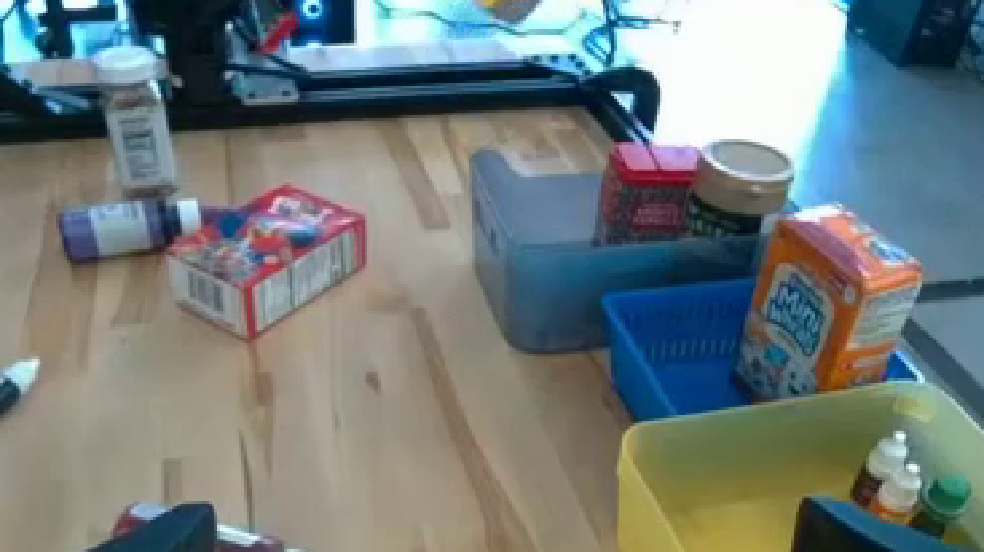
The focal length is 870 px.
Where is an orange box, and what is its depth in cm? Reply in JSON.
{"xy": [840, 280], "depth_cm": 43.7}
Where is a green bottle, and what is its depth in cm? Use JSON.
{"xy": [947, 494], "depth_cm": 40.6}
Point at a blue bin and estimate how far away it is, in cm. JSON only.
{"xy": [674, 325], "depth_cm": 53.9}
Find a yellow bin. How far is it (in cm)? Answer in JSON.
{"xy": [722, 470], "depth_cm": 45.4}
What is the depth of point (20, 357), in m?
0.540
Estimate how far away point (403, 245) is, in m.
0.654
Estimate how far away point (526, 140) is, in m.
0.788
